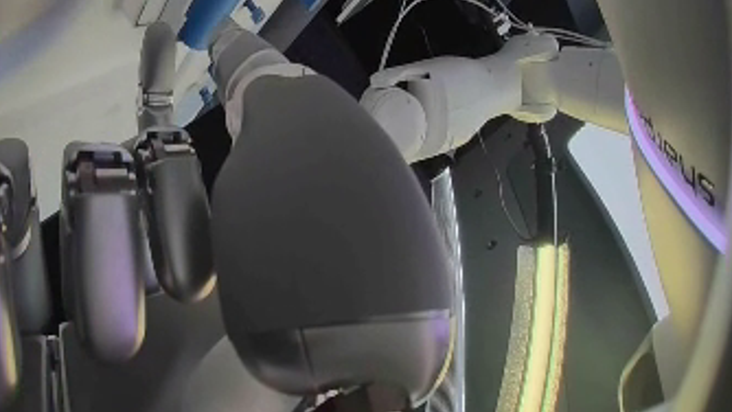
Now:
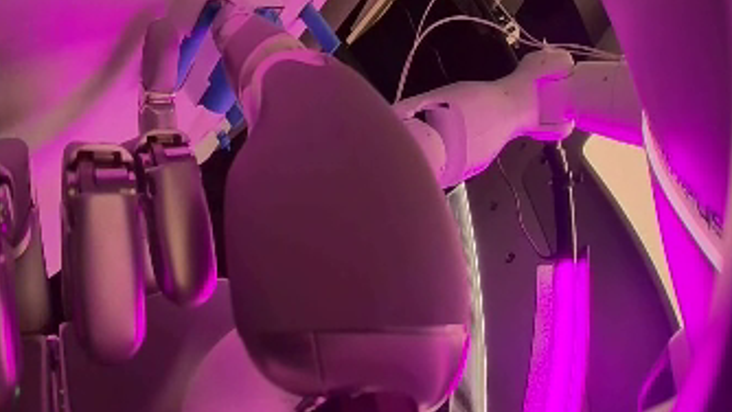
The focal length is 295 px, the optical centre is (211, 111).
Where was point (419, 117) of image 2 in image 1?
[401, 86]
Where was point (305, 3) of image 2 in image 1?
out of view
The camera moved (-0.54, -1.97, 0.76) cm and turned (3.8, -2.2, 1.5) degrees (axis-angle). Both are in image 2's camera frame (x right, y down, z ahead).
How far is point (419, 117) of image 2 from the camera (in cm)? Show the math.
Same point in image 1: (401, 86)
Lens distortion: too large to triangulate
Estimated depth ~ 35.4 cm
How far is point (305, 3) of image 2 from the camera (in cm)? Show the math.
Same point in image 1: out of view, so can't triangulate
Estimated depth ~ 25.4 cm
